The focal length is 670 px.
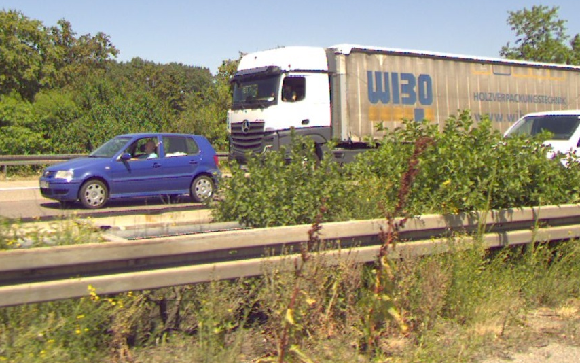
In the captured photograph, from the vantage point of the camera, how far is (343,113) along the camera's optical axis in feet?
68.5

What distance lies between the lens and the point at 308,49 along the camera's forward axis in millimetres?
20505

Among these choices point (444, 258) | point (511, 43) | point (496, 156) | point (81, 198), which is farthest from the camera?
point (511, 43)

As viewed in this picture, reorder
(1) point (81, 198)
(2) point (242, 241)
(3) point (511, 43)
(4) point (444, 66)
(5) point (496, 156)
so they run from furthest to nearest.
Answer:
(3) point (511, 43) > (4) point (444, 66) > (1) point (81, 198) > (5) point (496, 156) > (2) point (242, 241)

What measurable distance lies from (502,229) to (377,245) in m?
1.48

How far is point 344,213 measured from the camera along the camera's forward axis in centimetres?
535

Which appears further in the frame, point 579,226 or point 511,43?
point 511,43

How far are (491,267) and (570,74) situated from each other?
2543cm

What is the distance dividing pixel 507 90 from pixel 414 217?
22411 millimetres

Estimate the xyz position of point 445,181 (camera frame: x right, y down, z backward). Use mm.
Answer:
(1224, -10, -5671)

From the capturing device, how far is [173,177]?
13404 mm

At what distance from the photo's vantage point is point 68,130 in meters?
24.9

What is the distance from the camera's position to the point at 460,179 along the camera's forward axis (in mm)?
5477

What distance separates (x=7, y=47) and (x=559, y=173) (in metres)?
53.9

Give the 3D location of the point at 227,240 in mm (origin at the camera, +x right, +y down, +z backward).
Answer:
(-402, 354, -4275)

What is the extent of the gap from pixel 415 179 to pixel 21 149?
68.5 ft

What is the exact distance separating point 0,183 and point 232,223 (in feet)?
46.4

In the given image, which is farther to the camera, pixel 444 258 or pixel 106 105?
pixel 106 105

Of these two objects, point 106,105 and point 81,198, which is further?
point 106,105

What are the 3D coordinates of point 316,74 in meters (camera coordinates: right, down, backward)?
(0.75, -3.10, -20.21)

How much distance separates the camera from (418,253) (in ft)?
16.3

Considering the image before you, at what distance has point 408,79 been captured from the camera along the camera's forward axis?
886 inches

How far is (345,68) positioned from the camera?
69.0 feet
